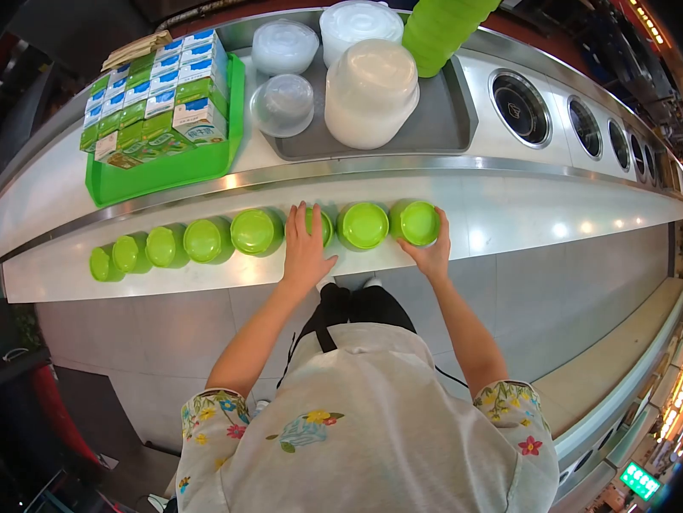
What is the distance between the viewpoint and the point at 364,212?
51.7 centimetres

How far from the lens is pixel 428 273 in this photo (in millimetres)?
508

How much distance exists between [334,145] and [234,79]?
0.801ft

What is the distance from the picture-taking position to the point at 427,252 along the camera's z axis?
19.86 inches

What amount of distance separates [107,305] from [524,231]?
2.167 meters

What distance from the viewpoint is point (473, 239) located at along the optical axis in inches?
23.25

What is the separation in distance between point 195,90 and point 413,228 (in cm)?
47.7

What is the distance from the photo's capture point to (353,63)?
265 mm

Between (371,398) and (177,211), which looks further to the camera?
(177,211)

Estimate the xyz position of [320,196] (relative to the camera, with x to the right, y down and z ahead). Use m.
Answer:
(-0.046, -0.132, 0.566)

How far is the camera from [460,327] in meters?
0.422

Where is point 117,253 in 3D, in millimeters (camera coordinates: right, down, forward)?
(-549, -6, 469)

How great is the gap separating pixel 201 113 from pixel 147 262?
373mm

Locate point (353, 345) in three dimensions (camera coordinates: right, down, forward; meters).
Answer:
(0.021, 0.153, 0.434)

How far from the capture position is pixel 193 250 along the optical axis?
49.7cm

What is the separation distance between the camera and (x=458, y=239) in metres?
0.590

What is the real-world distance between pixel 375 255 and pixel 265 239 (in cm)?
24.6

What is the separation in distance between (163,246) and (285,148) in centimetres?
34.5

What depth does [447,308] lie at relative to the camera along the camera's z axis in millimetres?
473
